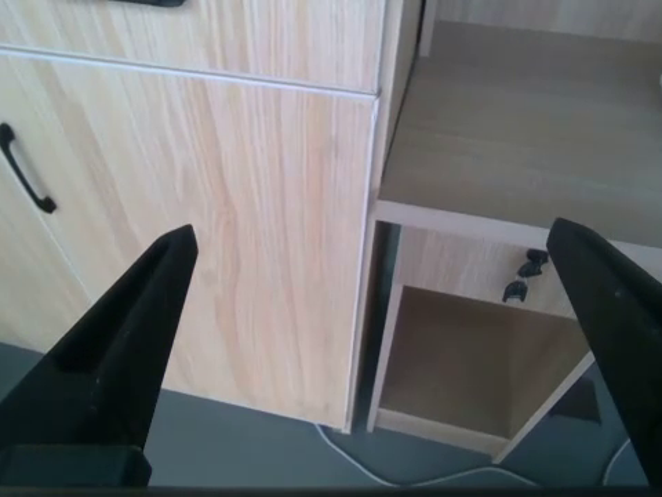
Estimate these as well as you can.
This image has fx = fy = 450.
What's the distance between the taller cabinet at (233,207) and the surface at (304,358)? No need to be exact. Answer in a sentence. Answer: The distance is about 34 cm.
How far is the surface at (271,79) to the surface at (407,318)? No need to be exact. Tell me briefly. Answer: ~74 cm
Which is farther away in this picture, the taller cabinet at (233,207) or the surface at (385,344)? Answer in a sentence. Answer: That's the surface at (385,344).
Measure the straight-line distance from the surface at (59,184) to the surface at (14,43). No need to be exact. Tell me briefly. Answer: 20 cm
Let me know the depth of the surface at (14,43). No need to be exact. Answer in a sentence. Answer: That's 45 cm.
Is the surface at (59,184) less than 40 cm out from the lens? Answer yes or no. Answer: no
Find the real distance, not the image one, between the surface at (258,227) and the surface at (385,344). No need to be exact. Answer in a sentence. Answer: They're about 31 cm apart.
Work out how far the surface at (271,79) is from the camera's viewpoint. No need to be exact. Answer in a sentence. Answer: I'd estimate 41 cm.
